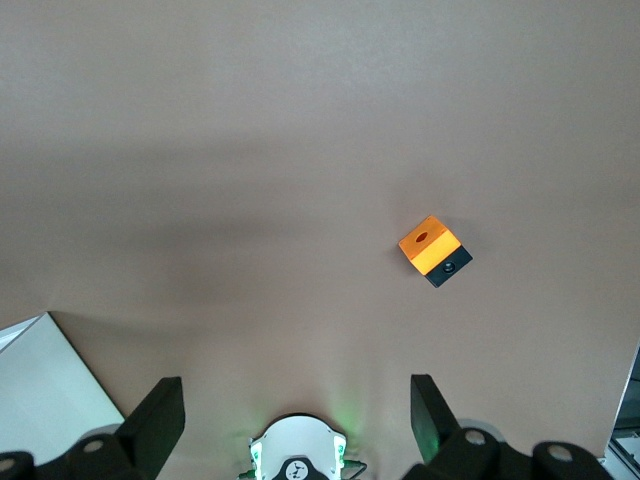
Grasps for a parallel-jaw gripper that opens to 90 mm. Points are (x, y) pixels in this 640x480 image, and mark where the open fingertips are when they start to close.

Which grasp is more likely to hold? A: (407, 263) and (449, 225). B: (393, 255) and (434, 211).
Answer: A

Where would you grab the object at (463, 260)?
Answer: [[413, 271], [458, 232]]

